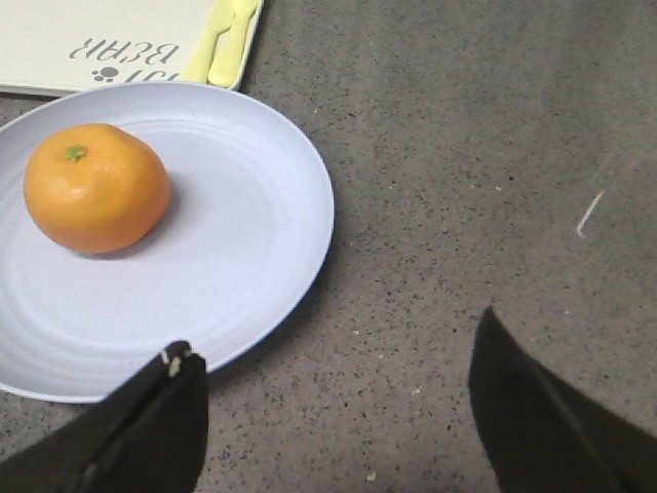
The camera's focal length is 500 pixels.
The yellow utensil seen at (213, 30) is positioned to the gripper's left.
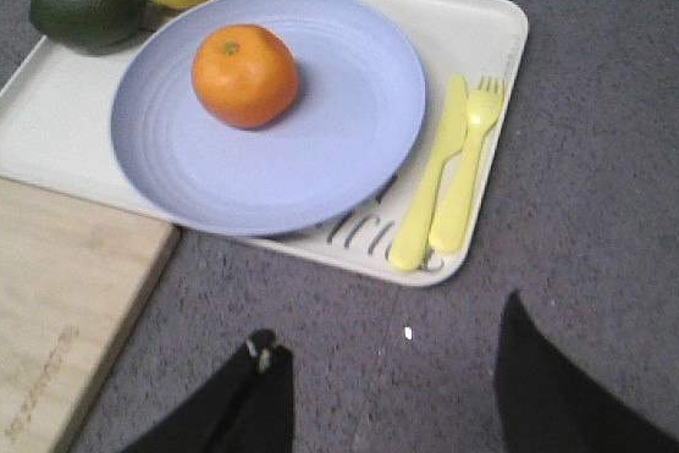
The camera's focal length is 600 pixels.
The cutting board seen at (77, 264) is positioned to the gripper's left.
